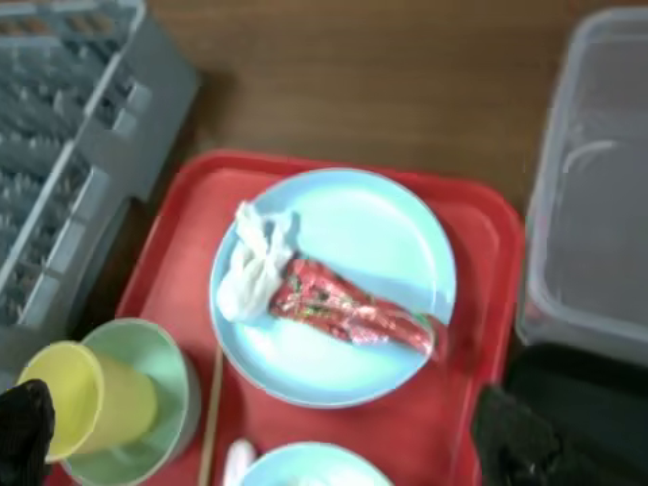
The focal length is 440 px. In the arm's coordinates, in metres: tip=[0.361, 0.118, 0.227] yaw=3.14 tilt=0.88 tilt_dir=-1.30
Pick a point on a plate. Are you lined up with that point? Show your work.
Plate: pixel (374, 243)
Going straight down, the gripper lands at: (368, 423)
Error right in the picture ~ 0.017 m
Error up in the picture ~ 0.130 m
Picture right, in the arm's axes = (cos(yaw), sin(yaw)) = (cos(3.14), sin(3.14)) = (-1.000, 0.002)
Picture up, in the arm's axes = (-sin(yaw), cos(yaw)) = (-0.002, -1.000)
Move = error right * picture right + error up * picture up = 0.017 * (-1.000, 0.002) + 0.130 * (-0.002, -1.000) = (-0.017, -0.130) m
Goal = tip + move = (0.361, 0.118) + (-0.017, -0.130) = (0.344, -0.012) m
Distance to move = sqrt((-0.017)**2 + (-0.130)**2) = 0.131 m
Lined up (within 0.02 m)? 0.131 >= 0.02, so no
